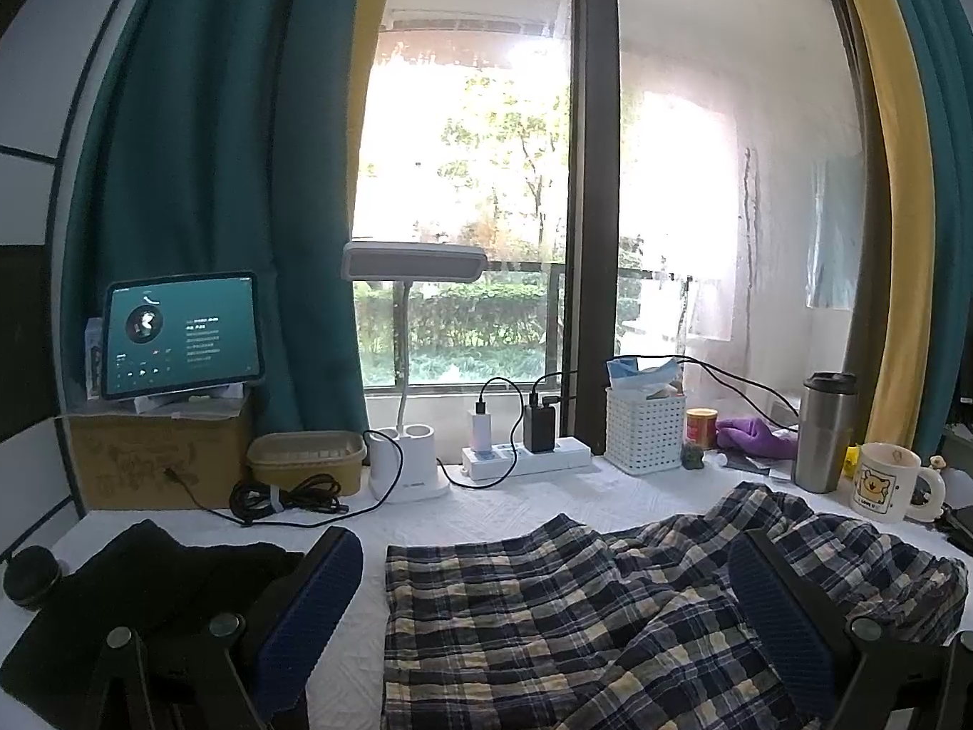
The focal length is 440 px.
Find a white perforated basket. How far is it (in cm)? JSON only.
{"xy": [642, 430], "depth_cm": 62.2}
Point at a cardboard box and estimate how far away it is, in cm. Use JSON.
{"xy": [194, 436], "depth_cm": 39.6}
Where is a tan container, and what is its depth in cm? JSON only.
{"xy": [282, 459], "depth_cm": 48.1}
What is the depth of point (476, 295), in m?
0.702
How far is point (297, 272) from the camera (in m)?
0.516
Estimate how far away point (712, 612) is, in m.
0.261
